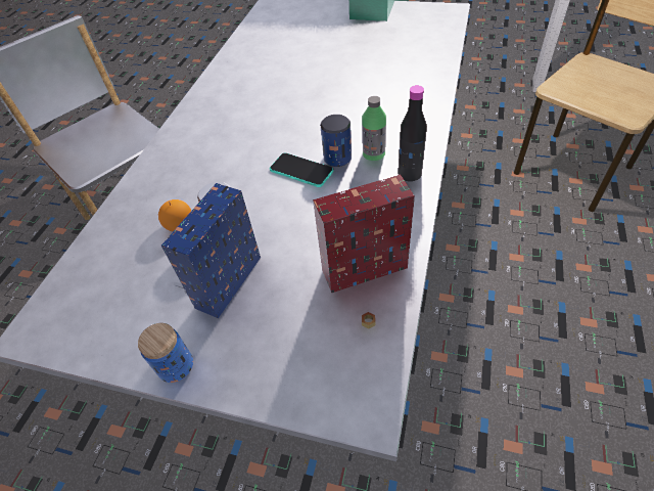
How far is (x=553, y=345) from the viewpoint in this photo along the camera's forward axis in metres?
1.753

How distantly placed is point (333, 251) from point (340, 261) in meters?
0.038

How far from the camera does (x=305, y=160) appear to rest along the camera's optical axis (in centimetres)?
120.5

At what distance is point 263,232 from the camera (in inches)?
42.07

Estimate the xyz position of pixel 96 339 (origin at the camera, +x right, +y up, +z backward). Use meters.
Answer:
(-0.449, -0.182, -0.923)

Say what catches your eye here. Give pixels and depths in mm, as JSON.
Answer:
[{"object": "jar", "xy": [166, 352], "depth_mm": 780}, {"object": "bottle", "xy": [374, 130], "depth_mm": 1125}, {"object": "box", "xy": [214, 250], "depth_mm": 845}]

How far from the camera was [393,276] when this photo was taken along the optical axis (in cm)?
96.6

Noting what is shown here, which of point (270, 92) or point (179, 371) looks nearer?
point (179, 371)

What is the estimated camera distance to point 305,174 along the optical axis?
117.1cm

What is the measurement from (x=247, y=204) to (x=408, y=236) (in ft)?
1.389

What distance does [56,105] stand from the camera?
198.0 centimetres

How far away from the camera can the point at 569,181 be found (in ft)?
7.484

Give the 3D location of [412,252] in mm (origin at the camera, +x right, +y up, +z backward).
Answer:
(181, -14, -1003)

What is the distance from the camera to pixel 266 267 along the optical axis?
1.005m

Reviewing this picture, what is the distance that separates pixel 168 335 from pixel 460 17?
145.5cm

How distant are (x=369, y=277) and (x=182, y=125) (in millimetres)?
758

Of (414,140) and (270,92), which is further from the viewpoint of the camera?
(270,92)

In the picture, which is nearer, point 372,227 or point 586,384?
point 372,227
